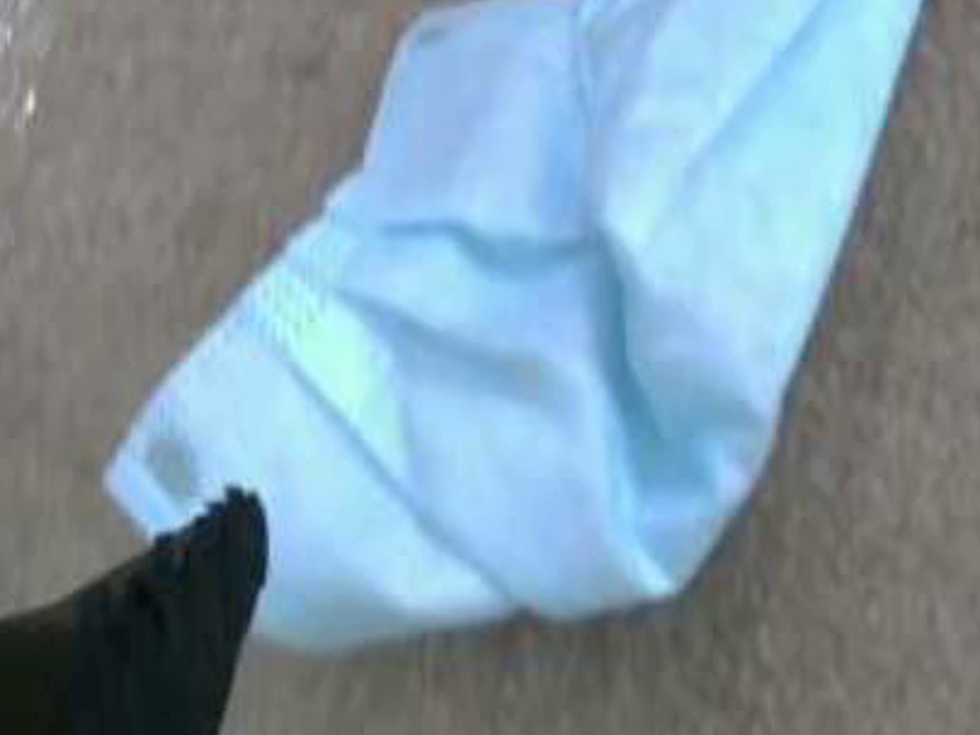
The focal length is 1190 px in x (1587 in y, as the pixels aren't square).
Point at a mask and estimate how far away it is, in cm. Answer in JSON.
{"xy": [556, 367], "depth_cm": 16.8}
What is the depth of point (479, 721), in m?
0.190
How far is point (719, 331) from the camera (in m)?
0.160
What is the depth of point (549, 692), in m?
0.189
